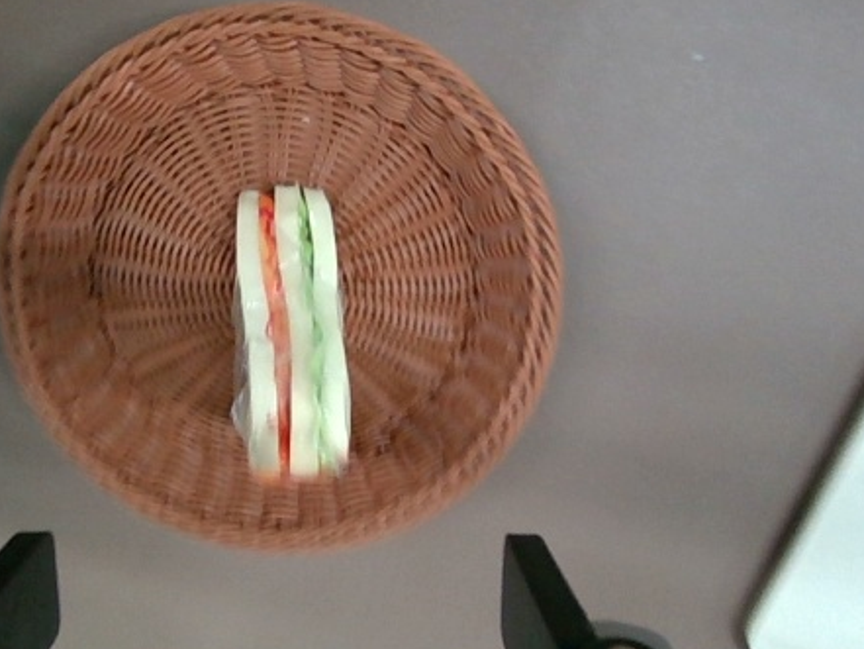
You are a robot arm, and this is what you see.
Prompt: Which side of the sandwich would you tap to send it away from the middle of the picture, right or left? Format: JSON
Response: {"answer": "right"}

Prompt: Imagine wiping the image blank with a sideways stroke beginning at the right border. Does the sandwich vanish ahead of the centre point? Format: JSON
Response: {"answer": "no"}

